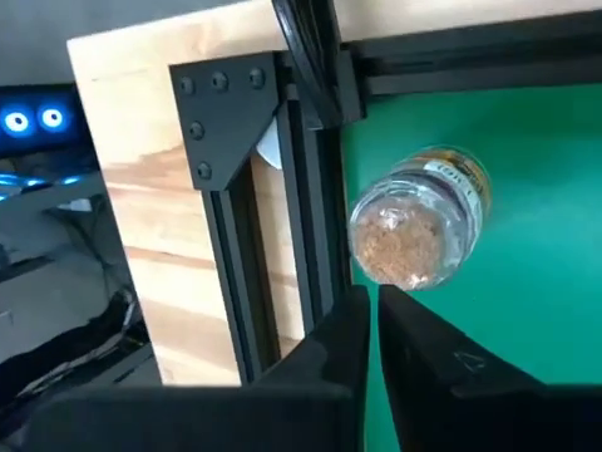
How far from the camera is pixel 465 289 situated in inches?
7.05

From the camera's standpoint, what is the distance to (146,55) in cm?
23.9

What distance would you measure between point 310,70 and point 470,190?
71mm

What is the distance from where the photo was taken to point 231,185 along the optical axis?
0.697 ft

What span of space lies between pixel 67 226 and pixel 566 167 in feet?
5.898

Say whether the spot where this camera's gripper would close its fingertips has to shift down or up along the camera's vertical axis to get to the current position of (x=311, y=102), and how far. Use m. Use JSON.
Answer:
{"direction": "up", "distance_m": 0.068}

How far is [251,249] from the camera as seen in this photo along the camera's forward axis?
231 millimetres

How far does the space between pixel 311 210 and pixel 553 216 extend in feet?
0.328

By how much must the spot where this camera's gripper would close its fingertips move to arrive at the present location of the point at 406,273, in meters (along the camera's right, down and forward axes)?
(0.013, -0.006, 0.015)

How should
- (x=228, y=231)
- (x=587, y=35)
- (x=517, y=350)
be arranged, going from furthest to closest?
(x=228, y=231), (x=517, y=350), (x=587, y=35)

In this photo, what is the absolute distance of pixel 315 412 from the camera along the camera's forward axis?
3.5cm

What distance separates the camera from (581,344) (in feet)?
0.522

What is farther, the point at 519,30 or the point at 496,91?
the point at 496,91

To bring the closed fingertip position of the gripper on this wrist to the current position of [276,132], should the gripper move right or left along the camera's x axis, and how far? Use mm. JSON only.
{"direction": "left", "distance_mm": 30}

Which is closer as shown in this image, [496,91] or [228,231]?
[496,91]

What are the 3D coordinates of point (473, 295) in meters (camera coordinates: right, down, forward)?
(0.078, 0.032, 0.178)

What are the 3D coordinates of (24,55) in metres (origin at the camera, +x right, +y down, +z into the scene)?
(-1.113, -0.687, 1.738)

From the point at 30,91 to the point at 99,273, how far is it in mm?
691

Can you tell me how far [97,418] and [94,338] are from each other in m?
1.663

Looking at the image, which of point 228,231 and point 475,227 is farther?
point 228,231

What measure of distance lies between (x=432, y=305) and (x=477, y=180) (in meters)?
0.074

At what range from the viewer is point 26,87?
150.4 centimetres

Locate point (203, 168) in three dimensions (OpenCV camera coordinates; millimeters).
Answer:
(-48, -28, 206)

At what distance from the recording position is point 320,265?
194 mm

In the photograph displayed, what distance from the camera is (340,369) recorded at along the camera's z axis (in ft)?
0.203

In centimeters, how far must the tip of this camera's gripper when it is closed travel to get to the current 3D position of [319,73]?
8.7

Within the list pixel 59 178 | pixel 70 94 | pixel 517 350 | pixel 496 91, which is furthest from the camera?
pixel 70 94
